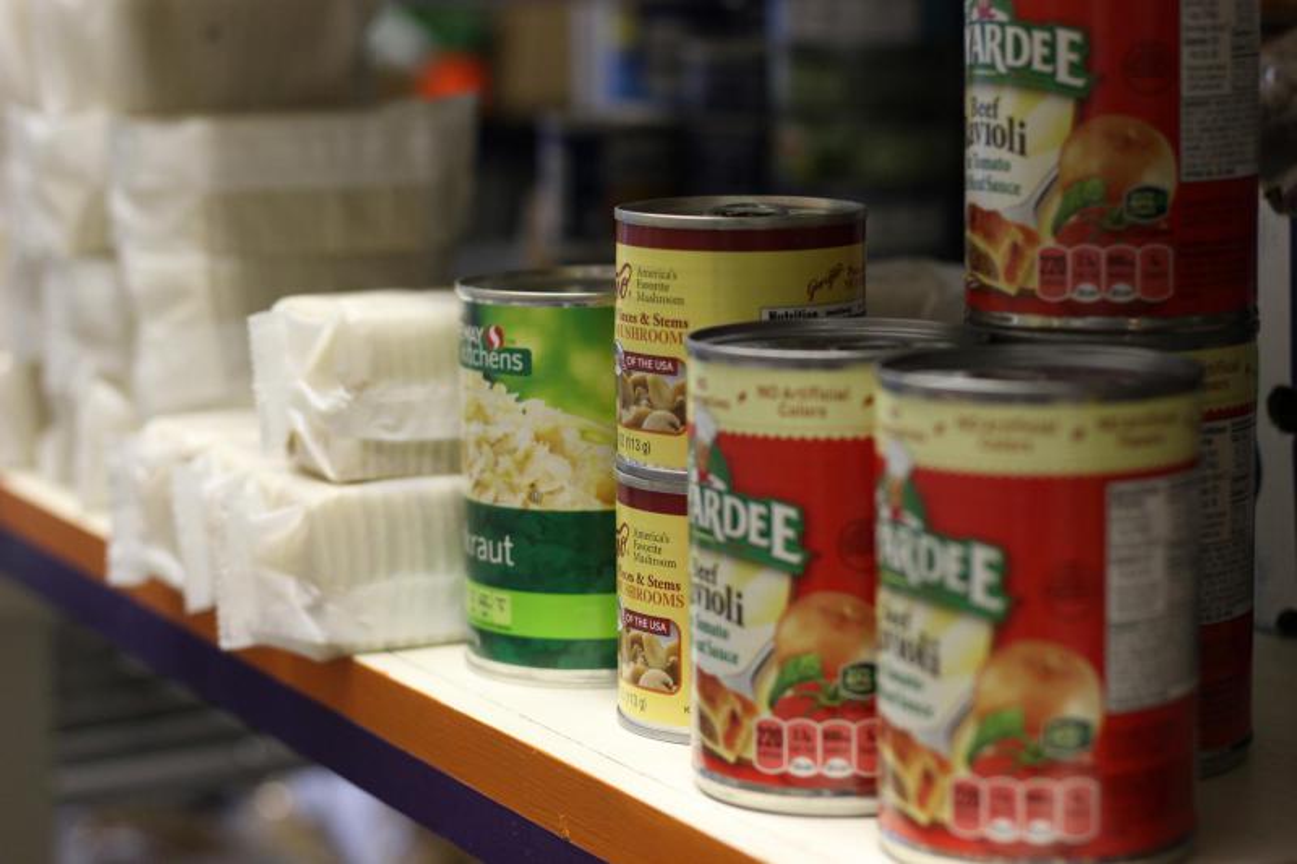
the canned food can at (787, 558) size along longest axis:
114 millimeters
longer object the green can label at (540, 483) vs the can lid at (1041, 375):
the green can label
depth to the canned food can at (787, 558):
714 millimeters
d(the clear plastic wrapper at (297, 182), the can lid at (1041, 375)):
430 millimeters
